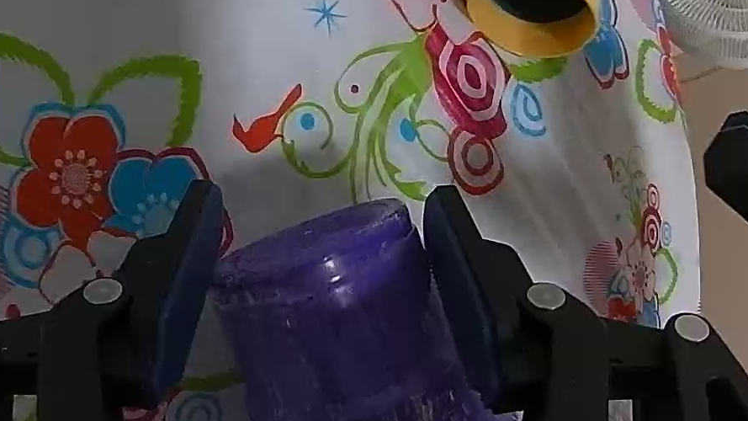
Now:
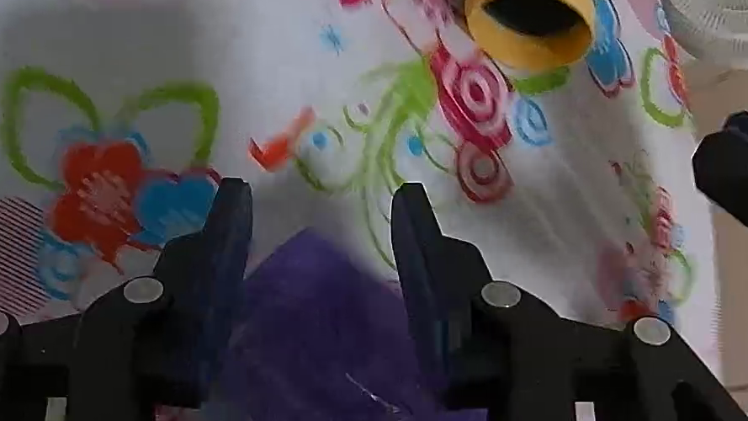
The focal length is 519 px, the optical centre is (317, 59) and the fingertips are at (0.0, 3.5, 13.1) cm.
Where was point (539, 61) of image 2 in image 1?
[541, 47]
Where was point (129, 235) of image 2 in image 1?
[102, 220]
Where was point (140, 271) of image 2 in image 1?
[113, 259]
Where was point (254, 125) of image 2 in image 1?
[238, 102]
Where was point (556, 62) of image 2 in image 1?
[558, 50]
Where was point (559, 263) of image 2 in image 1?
[548, 259]
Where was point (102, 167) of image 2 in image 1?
[75, 146]
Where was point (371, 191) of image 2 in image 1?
[360, 177]
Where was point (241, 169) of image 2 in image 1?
[221, 151]
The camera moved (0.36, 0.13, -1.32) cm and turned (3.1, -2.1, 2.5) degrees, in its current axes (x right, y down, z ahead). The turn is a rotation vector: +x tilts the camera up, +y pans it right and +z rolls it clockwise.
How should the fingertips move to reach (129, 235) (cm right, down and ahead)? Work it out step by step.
Match in image 1: (102, 220)
Lens distortion: large, but it mostly cancels out here
Corrected for the turn = (102, 220) rotated by (-3.1, 2.1, -2.5) degrees = (128, 258)
Parallax in y = 258 − 235 = 23 px
Pixels from centre = 258 − 59 = 199 px
Depth = (focal length × move down − pixels from centre × move ahead) ÷ parallax = (519 × 0.13 − 199 × (-1.32)) ÷ 23 = (67.47 − (-262.68)) ÷ 23 = 330.15 ÷ 23 = 14.4 cm
Right of the camera ≈ -5.7 cm
Down from the camera ≈ 5.3 cm
From the fingertips = (right, down, depth) − fingertips = (-5.7, 5.3, 14.4) − (0.0, 3.5, 13.1) = (-5.7, 1.8, 1.3) cm
Between the fingers? no
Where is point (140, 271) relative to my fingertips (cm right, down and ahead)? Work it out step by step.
Match in image 1: (113, 259)
Lens distortion: large, but it mostly cancels out here
Corrected for the turn = (113, 259) rotated by (-3.1, 2.1, -2.5) degrees = (140, 297)
Parallax in y = 297 − 271 = 26 px
Pixels from centre = 297 − 59 = 238 px
Depth = (focal length × move down − pixels from centre × move ahead) ÷ parallax = (519 × 0.13 − 238 × (-1.32)) ÷ 26 = (67.47 − (-314.16)) ÷ 26 = 381.63 ÷ 26 = 14.7 cm
Right of the camera ≈ -5.6 cm
Down from the camera ≈ 6.7 cm
From the fingertips = (right, down, depth) − fingertips = (-5.6, 6.7, 14.7) − (0.0, 3.5, 13.1) = (-5.6, 3.2, 1.6) cm
Between the fingers? no
